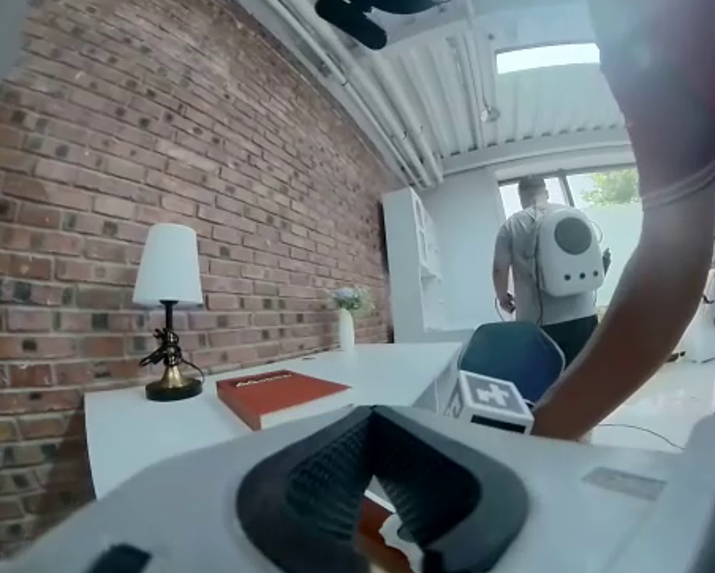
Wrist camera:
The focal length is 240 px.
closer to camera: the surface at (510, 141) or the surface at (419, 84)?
The nearer one is the surface at (419, 84).
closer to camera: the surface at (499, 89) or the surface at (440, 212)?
The nearer one is the surface at (499, 89).
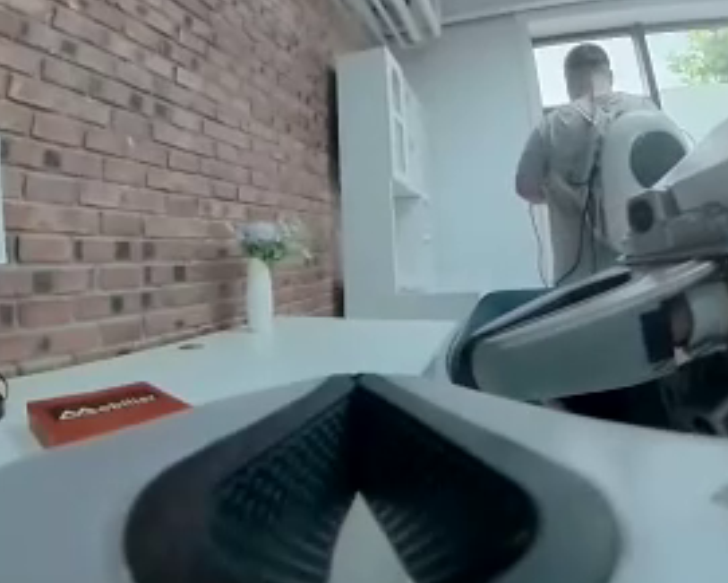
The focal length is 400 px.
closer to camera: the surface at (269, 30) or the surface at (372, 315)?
The nearer one is the surface at (269, 30).
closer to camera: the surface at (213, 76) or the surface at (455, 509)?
The nearer one is the surface at (455, 509).
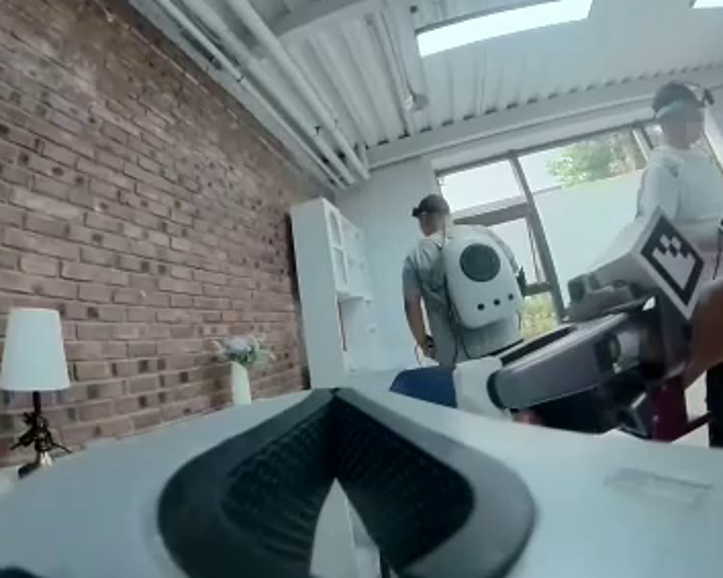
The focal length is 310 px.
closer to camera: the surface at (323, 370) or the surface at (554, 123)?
The nearer one is the surface at (323, 370).
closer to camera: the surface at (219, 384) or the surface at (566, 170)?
The nearer one is the surface at (219, 384).
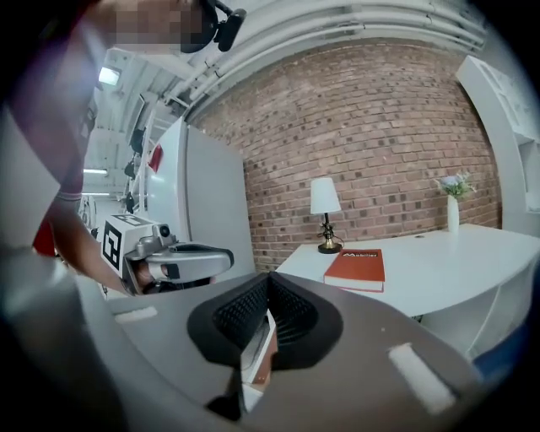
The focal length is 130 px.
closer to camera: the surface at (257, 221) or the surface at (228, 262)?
The nearer one is the surface at (228, 262).
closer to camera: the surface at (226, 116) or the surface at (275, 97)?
The nearer one is the surface at (275, 97).
